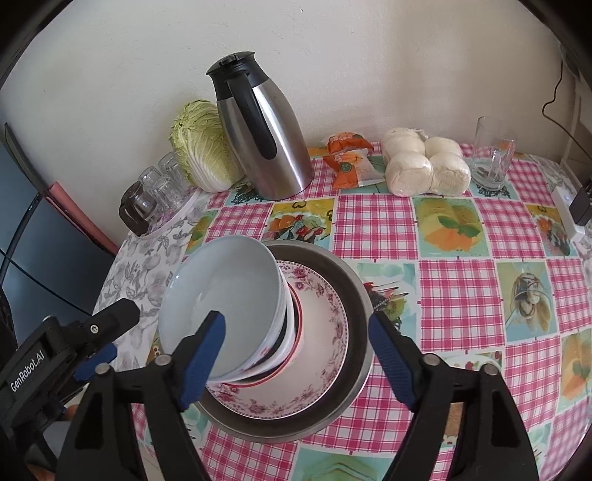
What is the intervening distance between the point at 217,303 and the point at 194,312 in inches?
1.01

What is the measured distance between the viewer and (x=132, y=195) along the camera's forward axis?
18.05 inches

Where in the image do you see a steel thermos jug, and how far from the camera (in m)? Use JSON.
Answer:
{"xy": [263, 137], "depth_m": 0.267}

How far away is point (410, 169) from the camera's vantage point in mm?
282

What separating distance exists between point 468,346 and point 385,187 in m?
0.283

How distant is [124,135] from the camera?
1.678 feet

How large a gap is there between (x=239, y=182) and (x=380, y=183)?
312mm

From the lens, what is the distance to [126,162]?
24.39 inches

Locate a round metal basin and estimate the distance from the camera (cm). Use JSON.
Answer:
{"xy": [356, 296], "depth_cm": 21.4}

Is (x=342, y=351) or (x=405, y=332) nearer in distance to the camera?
(x=342, y=351)

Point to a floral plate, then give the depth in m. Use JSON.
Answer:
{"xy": [321, 333], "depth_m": 0.230}

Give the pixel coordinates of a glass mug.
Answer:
(493, 155)

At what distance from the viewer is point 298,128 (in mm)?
348

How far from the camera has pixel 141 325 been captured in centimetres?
35.6

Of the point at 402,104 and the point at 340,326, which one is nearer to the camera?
the point at 340,326

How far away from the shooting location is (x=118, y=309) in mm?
104

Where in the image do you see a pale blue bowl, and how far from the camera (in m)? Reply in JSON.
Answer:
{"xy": [222, 296], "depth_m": 0.179}

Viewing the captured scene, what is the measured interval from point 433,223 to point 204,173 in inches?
16.59

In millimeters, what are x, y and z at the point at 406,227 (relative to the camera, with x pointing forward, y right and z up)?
(301, 163, 39)

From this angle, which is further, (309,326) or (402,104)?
(402,104)

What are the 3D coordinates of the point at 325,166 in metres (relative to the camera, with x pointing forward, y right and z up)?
(0.436, 0.063, 0.180)

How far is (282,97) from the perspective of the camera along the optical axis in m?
0.297
